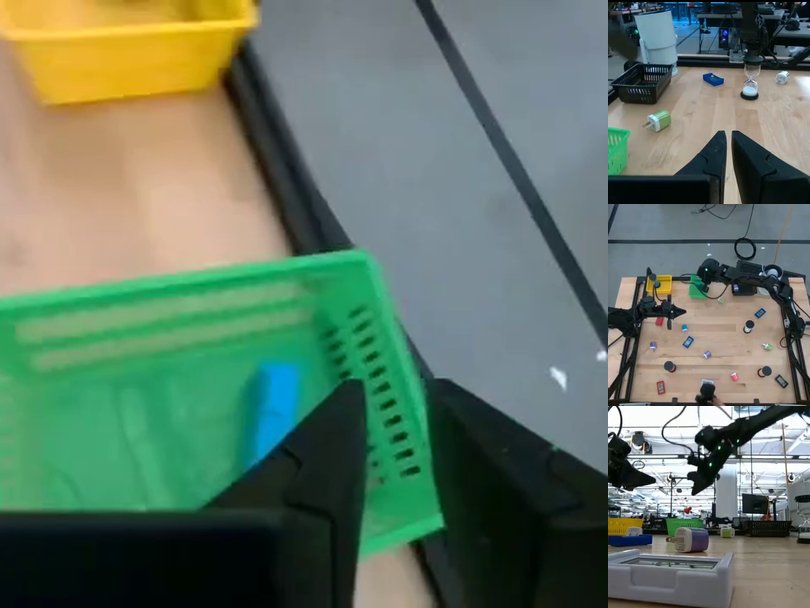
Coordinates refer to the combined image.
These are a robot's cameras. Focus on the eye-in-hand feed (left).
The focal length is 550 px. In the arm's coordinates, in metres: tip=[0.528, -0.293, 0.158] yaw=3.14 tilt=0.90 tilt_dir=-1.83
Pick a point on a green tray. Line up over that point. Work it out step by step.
Green tray: at (156, 406)
Spot straight below the gripper: (265, 504)
Offset right in the picture ~ -0.048 m
Offset up in the picture ~ 0.034 m
Picture right, in the arm's axes = (cos(yaw), sin(yaw)) = (cos(3.14), sin(3.14)) = (-1.000, 0.002)
Picture up, in the arm's axes = (-sin(yaw), cos(yaw)) = (-0.002, -1.000)
Move = offset right * picture right + offset up * picture up = -0.048 * (-1.000, 0.002) + 0.034 * (-0.002, -1.000) = (0.048, -0.034) m
Target = tip + move = (0.528, -0.293) + (0.048, -0.034) = (0.576, -0.327) m
Distance to move = sqrt(0.048**2 + (-0.034)**2) = 0.059 m
Lined up to begin with (within 0.02 m)? 0.059 >= 0.02, so no
